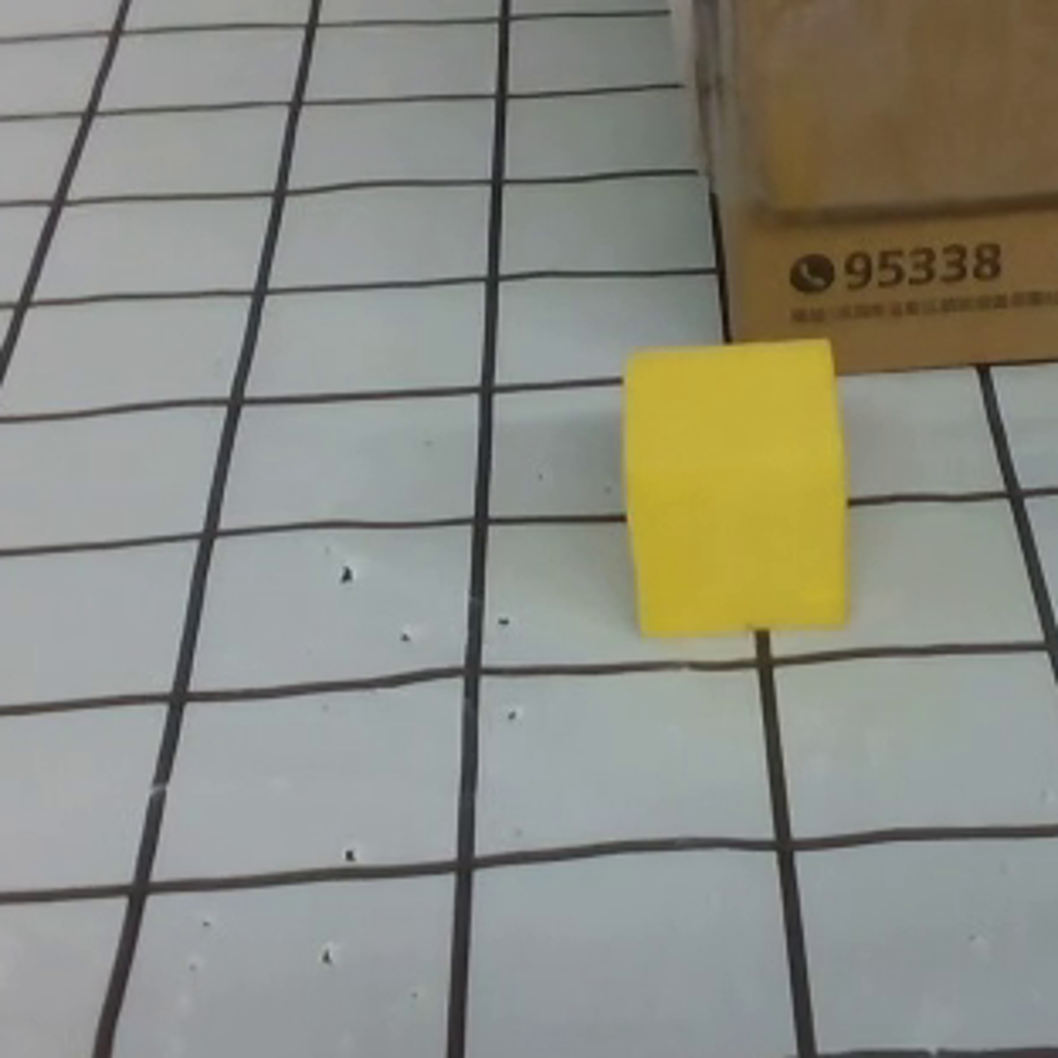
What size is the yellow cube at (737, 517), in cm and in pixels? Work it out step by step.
Physical span ≈ 4.9 cm
Opposite edges: (728, 344), (744, 628)
Apparent span = √((744 − 728)² + (628 − 344)²) = 284 px
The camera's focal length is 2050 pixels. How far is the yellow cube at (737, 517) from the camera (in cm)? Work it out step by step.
Depth = focal length × physical span ÷ apparent span = 2050 × 4.9 ÷ 284 = 35.4 cm
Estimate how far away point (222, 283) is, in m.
0.44
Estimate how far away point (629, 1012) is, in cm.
29.2
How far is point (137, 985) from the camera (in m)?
0.30
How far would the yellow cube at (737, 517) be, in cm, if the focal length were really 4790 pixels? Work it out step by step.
Depth = focal length × physical span ÷ apparent span = 4790 × 4.9 ÷ 284 = 82.6 cm
